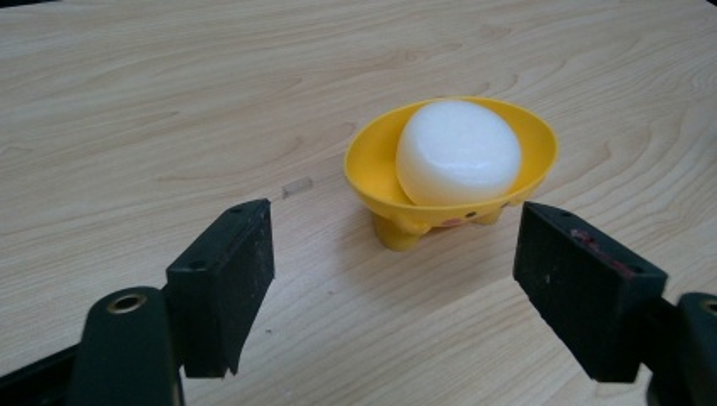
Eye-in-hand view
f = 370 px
What is the depth value of pixel (38, 175)?
(A) 0.229 m
(B) 0.109 m
A
how far between pixel (44, 266) and pixel (205, 132)
(A) 0.064 m
(B) 0.034 m
(C) 0.122 m
C
How far away does pixel (252, 339) sit from the point where this was shot?
(A) 0.189 m
(B) 0.296 m
A
Would pixel (44, 266) be more than 0.4 m from the camera in this shot?
(A) No
(B) Yes
A
